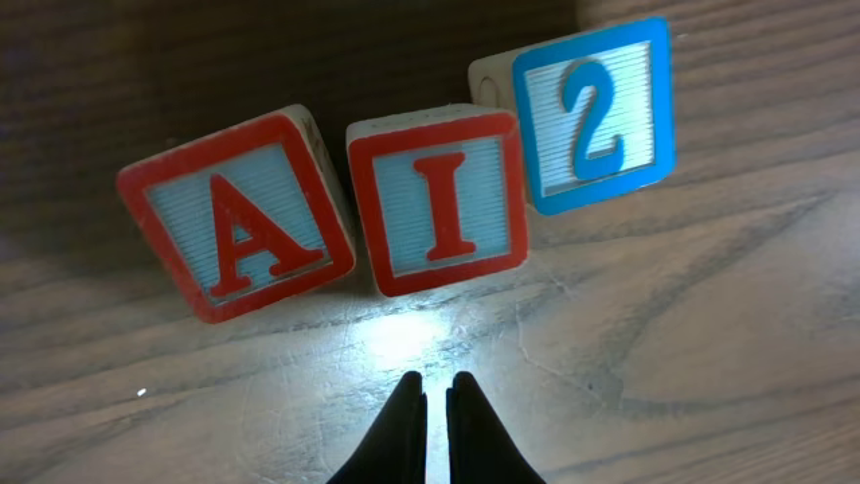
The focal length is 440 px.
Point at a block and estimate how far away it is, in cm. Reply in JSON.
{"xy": [234, 199], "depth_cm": 7.1}
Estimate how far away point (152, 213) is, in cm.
7.0
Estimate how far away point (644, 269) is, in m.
0.129
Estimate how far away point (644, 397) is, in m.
0.146
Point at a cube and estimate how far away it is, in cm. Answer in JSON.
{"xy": [434, 156], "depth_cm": 7.5}
